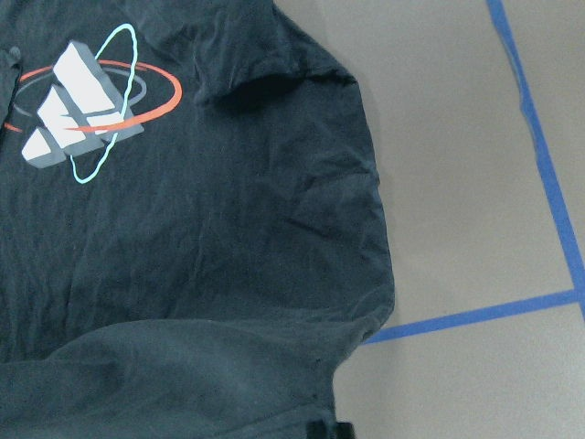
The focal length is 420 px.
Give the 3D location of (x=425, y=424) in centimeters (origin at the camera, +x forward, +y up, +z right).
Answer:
(34.8, -17.0, 10.9)

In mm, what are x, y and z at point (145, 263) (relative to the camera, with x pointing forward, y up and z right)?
(427, -46, -149)

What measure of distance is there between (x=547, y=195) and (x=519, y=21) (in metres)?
0.128

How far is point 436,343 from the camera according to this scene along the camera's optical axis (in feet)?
1.119

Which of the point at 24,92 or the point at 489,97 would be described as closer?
the point at 489,97

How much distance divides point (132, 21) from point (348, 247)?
0.304 m

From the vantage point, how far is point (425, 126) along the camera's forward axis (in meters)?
0.333

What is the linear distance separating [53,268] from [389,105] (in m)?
0.394

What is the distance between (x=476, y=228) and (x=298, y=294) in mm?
157

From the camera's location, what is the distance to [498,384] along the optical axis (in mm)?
327

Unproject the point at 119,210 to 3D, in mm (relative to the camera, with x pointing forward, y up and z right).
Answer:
(433, 7, -179)

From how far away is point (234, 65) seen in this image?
38.1cm

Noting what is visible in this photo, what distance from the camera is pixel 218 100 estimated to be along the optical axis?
1.281 feet

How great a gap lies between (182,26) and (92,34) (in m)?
0.106

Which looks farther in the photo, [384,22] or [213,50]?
[213,50]

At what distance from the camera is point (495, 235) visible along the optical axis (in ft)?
1.061

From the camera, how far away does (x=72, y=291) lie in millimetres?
459

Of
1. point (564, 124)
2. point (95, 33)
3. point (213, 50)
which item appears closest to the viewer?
point (564, 124)

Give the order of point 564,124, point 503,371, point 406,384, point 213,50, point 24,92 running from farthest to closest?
point 24,92 → point 213,50 → point 406,384 → point 503,371 → point 564,124

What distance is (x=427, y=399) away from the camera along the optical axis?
0.346 meters

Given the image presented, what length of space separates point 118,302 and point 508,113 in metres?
0.401

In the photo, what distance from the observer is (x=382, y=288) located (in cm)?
35.0

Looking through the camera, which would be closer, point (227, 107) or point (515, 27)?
point (515, 27)
